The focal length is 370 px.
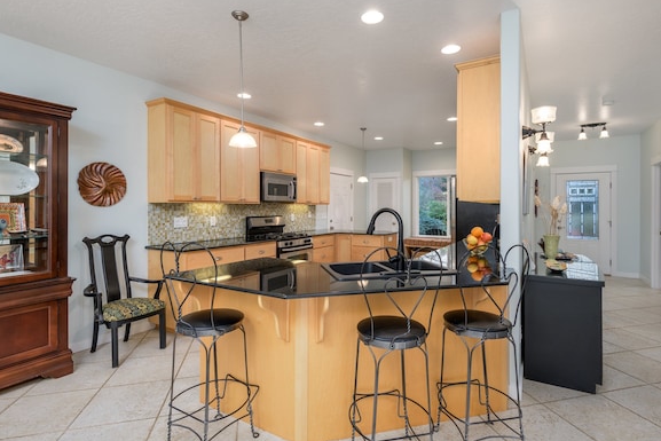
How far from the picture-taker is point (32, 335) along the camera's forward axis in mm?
2727

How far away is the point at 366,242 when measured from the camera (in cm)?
616

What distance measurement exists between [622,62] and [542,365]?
2.78 meters

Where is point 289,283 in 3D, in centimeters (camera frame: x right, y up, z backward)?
(-22, -34, -200)

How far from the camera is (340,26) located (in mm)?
2648

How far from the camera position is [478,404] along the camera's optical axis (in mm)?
2319

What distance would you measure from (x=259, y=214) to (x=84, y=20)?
3.16 metres

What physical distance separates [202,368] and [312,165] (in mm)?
4061

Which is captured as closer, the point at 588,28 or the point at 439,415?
the point at 439,415

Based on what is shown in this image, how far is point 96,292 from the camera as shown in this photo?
3.18 meters

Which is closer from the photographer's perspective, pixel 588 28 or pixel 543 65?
pixel 588 28

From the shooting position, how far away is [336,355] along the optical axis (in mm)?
2074

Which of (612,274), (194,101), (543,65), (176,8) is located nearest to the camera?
(176,8)

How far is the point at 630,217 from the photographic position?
21.2 ft

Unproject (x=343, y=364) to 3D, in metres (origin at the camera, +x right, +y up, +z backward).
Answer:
(0.07, -0.81, -2.09)

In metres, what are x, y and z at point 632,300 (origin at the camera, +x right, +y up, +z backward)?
(4.14, -1.10, -5.00)

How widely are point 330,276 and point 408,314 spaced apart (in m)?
0.51

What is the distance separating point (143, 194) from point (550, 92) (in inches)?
180

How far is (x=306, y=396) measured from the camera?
2.03 meters

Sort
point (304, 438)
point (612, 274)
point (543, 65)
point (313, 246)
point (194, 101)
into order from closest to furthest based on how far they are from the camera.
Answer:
point (304, 438) → point (543, 65) → point (194, 101) → point (313, 246) → point (612, 274)

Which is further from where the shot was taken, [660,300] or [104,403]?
[660,300]

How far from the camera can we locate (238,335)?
2.27m

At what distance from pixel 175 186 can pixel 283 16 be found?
2.11m
